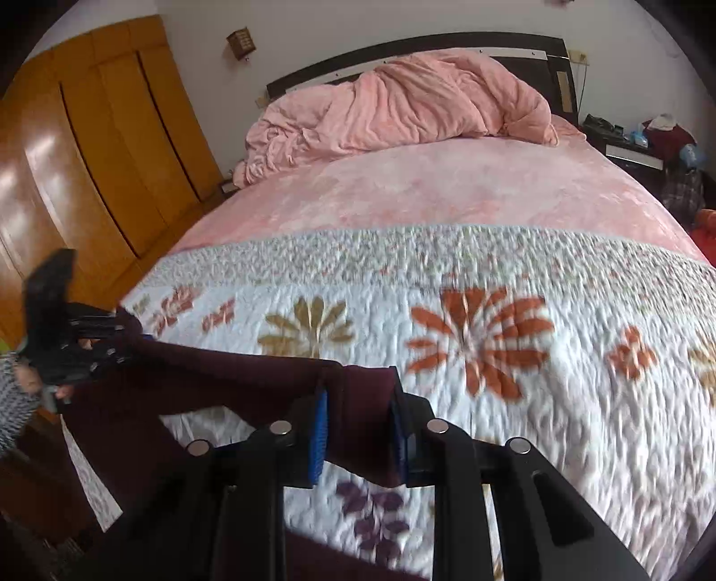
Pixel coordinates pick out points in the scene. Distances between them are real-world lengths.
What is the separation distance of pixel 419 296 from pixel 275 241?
38.9 centimetres

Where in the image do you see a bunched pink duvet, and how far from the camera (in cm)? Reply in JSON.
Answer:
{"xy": [403, 107], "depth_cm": 91.1}

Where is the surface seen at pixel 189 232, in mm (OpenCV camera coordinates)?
(-731, -315, 1000)

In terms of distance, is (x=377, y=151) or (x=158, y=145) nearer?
(x=377, y=151)

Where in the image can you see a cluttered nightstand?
[636,143]

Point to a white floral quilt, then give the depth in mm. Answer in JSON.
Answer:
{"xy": [492, 340], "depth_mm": 268}

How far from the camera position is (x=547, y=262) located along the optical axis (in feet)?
1.054

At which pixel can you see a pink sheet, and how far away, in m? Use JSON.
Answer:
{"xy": [448, 192], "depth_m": 0.561}

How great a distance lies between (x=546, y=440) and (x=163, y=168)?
2.521m

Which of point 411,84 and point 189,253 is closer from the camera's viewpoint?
point 189,253

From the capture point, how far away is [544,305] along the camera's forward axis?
10.62 inches

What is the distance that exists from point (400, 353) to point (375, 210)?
38.9 centimetres

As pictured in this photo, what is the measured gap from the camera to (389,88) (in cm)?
92.0

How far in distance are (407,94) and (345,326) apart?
107.6 centimetres

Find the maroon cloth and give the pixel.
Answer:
[224, 371]

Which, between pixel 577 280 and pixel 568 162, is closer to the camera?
pixel 577 280

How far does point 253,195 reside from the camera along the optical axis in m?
1.035

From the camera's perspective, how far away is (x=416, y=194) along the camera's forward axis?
0.595m

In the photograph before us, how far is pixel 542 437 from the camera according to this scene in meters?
0.179

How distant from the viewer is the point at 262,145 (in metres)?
1.134

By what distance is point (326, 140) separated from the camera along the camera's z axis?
98.7 centimetres

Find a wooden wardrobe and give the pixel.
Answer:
[90,148]

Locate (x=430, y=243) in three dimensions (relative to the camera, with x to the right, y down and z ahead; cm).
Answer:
(11.8, -10.0, 43.0)
